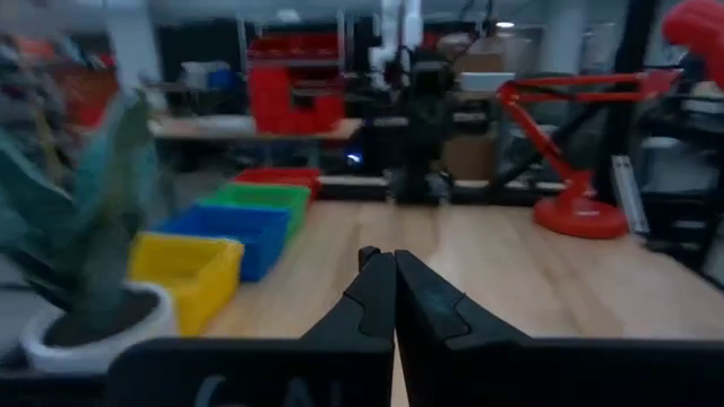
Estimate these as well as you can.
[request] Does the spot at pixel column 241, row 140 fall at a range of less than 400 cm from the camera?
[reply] Yes.
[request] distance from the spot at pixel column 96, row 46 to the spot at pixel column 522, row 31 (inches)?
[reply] Somewhere around 167.4 in.
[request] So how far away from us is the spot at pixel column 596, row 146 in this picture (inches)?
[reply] I'd estimate 25.5 in.
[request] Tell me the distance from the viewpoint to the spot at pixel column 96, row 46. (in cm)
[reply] The depth is 367.1 cm.
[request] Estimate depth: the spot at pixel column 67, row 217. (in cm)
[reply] Looks like 21.3 cm.
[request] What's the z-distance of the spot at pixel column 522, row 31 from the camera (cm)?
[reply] It's roughly 353.6 cm from the lens.
